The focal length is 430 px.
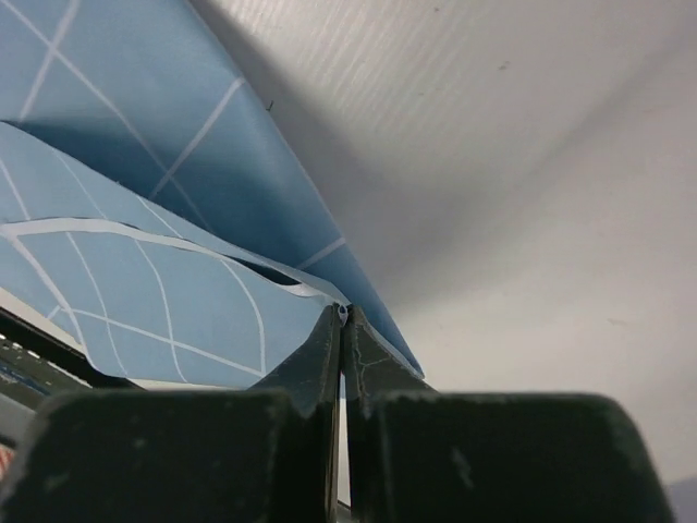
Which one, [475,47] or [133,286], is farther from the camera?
[133,286]

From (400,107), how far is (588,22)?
0.08m

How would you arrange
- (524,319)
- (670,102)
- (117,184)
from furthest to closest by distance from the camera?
1. (524,319)
2. (117,184)
3. (670,102)

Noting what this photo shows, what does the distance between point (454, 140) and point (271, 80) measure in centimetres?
9.0

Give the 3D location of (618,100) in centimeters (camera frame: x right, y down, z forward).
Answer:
(11.0, -6.6, 17.2)

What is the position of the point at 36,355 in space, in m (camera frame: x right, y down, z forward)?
(-0.301, 0.090, 0.406)

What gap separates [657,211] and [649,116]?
0.05 meters

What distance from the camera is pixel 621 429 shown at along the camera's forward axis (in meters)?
0.03

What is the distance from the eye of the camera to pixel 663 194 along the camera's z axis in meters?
0.19

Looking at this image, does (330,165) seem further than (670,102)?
Yes

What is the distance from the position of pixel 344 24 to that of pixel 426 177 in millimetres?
77

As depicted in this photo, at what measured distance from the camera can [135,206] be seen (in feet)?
0.72

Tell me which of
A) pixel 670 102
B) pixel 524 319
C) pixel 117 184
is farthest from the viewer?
pixel 524 319

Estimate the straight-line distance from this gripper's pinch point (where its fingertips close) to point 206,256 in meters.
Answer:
0.09

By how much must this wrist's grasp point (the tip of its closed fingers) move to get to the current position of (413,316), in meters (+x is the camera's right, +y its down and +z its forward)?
(0.042, 0.016, 0.115)

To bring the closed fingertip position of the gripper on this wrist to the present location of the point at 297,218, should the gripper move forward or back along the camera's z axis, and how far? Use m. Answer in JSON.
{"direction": "forward", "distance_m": 0.043}

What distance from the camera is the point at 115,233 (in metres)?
0.24

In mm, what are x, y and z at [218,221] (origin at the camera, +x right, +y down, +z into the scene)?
(-65, -21, 213)

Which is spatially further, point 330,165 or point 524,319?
point 524,319

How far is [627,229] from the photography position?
201mm

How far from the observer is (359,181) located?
0.22m

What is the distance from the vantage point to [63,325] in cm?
31.7

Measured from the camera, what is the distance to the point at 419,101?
19.0cm

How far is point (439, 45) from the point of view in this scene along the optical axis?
0.576 feet

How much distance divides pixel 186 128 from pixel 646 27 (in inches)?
7.64

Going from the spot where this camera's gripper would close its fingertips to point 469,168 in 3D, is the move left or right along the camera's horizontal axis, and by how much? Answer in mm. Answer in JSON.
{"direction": "right", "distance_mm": 60}

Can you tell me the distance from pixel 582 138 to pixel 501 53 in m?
0.05
